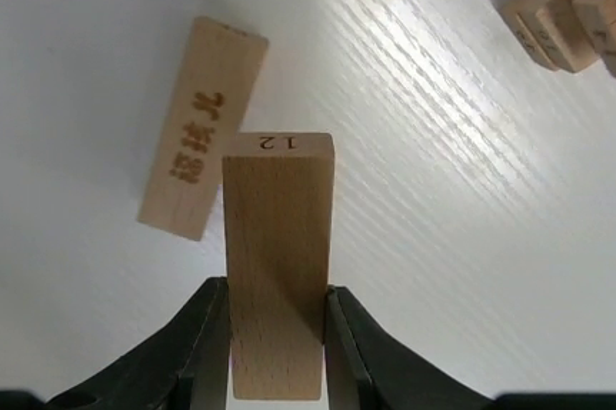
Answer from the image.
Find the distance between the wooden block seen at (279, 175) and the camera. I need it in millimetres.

125 mm

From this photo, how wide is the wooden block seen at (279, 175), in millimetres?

24 mm

